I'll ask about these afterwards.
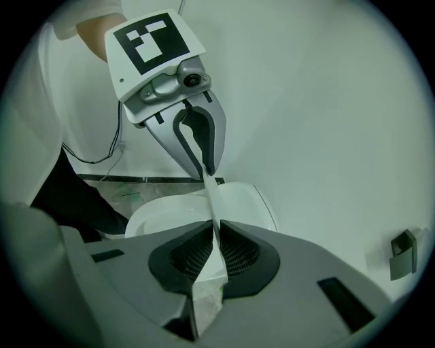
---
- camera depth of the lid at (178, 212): 17.7 inches.
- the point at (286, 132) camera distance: 22.0 inches.
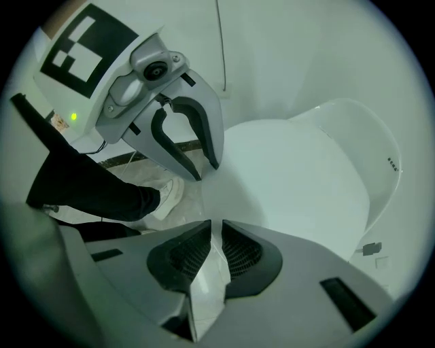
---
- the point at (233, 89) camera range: 18.4 inches.
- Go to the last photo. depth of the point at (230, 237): 3.6 inches.
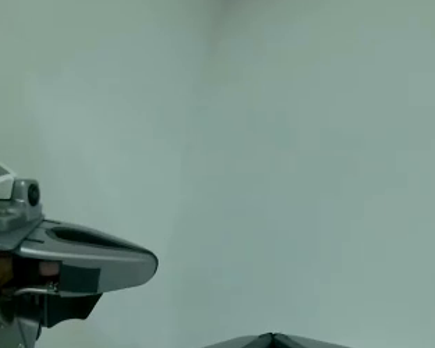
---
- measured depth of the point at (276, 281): 19.9 inches.
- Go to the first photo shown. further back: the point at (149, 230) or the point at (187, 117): The point at (149, 230).
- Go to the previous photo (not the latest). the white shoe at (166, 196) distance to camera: 20.1 inches.
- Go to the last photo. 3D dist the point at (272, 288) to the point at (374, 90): 24.2 inches.
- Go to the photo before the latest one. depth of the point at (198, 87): 3.1 inches.
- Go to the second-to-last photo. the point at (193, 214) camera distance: 19.5 inches.
